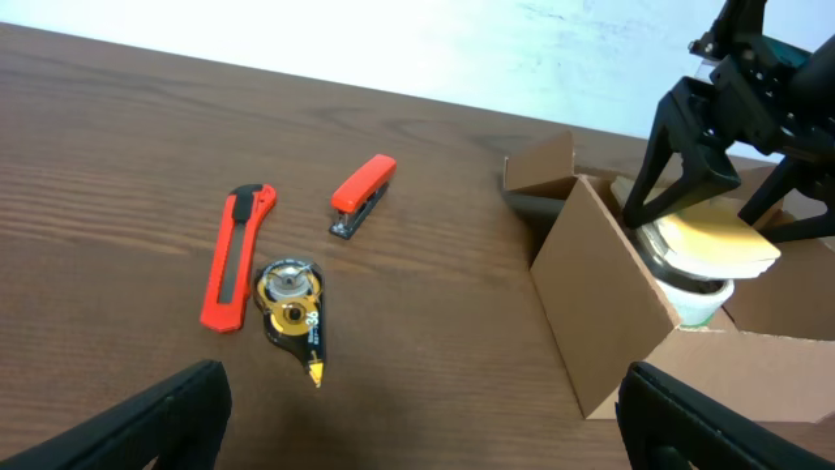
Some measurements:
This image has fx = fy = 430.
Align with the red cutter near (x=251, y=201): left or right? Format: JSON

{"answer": "left"}

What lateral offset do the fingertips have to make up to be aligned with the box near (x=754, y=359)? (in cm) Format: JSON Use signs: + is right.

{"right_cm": 19.0}

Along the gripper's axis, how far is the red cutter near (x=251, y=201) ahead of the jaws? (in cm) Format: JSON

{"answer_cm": 24.8}

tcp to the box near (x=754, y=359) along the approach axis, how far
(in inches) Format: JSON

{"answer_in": 4.4}

